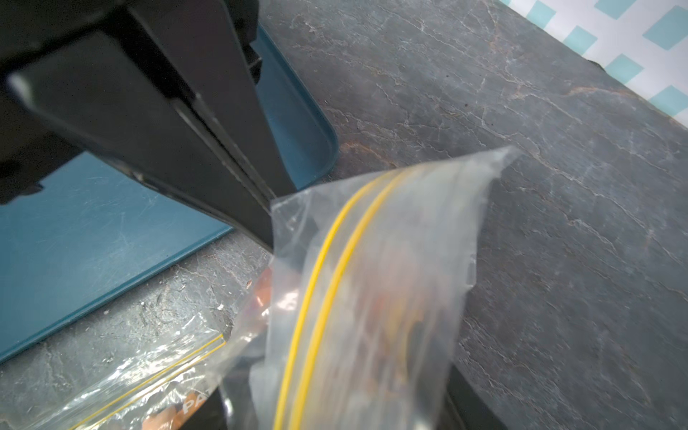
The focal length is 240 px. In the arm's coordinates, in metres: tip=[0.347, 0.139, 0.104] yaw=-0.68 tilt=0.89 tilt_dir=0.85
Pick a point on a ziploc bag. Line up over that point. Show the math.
Ziploc bag: at (149, 396)
Where the gripper would land: (332, 336)
Gap right in the picture ≈ -0.123 m
Gap up in the picture ≈ -0.035 m
Picture right, in the arm's axes = (cos(yaw), sin(yaw)) = (cos(-0.68), sin(-0.68)) = (0.778, -0.629)
Picture up, in the arm's axes = (-sin(yaw), cos(yaw)) = (0.629, 0.778)
Move = gap right × picture right + gap up × picture up = -0.123 × (0.778, -0.629) + (-0.035) × (0.629, 0.778) = (-0.118, 0.050) m
Target = tip + move = (0.347, 0.139) + (-0.118, 0.050) = (0.229, 0.189) m
Length of the move = √((-0.118)² + 0.050²) = 0.128 m
Already lined up (within 0.02 m)? 0.128 ≥ 0.02, so no
